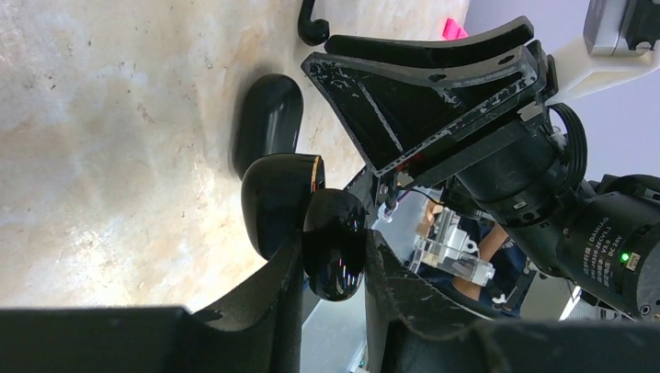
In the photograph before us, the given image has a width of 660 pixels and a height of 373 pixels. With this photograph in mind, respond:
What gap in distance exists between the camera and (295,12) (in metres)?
0.228

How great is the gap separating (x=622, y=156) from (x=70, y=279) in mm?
822

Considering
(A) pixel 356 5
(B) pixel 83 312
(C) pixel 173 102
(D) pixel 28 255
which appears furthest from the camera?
(A) pixel 356 5

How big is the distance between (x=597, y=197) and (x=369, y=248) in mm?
159

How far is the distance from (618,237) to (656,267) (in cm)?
2.1

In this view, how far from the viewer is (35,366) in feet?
0.102

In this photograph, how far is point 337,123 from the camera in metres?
0.335

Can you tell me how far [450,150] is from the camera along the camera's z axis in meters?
0.217

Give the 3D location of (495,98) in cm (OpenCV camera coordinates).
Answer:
(8.0, -4.2, 18.9)

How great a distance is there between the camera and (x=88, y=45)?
0.131 m

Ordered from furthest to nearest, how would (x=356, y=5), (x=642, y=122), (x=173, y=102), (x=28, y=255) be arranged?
(x=642, y=122) > (x=356, y=5) > (x=173, y=102) > (x=28, y=255)

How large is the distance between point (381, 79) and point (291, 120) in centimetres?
5.3

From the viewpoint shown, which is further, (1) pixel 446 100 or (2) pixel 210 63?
(1) pixel 446 100

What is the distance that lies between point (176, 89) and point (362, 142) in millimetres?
109

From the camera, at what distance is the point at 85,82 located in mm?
135

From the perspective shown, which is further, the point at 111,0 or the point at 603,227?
the point at 603,227

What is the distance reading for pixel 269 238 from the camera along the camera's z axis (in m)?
0.145

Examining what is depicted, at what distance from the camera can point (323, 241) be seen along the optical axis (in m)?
0.127

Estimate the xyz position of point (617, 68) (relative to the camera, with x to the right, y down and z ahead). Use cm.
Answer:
(13.0, -5.3, 17.6)

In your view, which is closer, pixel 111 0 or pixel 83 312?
pixel 83 312

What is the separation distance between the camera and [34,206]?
0.134m

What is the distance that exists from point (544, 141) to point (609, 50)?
0.180 ft

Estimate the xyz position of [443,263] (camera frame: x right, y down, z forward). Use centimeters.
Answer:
(33.5, 22.6, 116.6)
